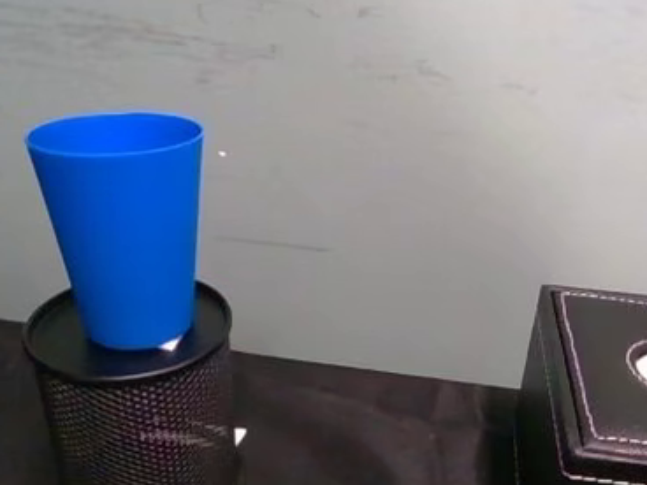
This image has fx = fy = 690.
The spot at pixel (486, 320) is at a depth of 693 mm.
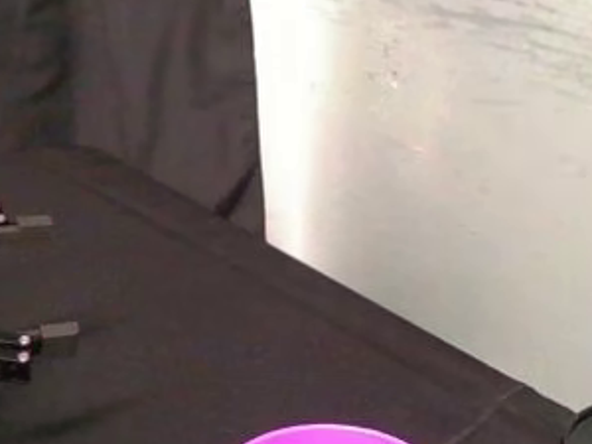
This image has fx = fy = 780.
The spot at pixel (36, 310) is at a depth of 567 mm.
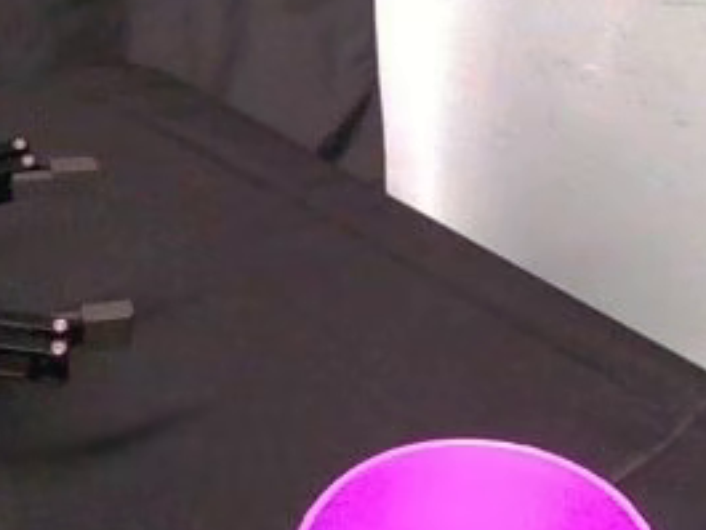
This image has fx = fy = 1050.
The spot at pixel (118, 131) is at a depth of 760 mm.
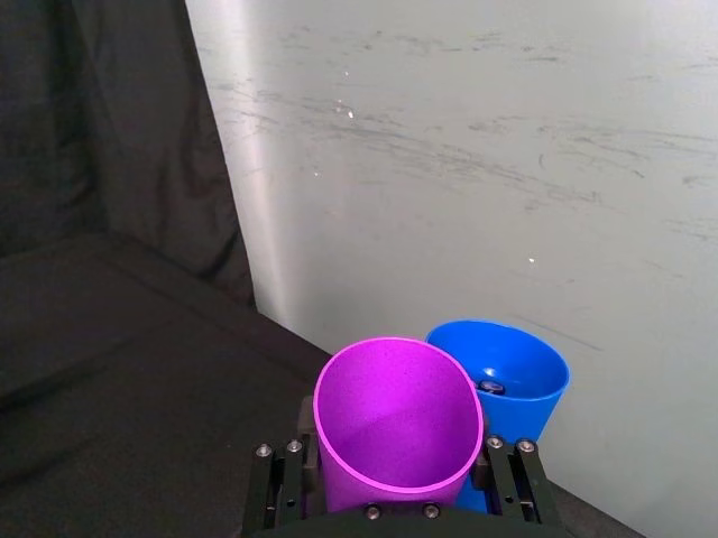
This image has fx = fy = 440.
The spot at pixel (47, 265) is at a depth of 632 mm.
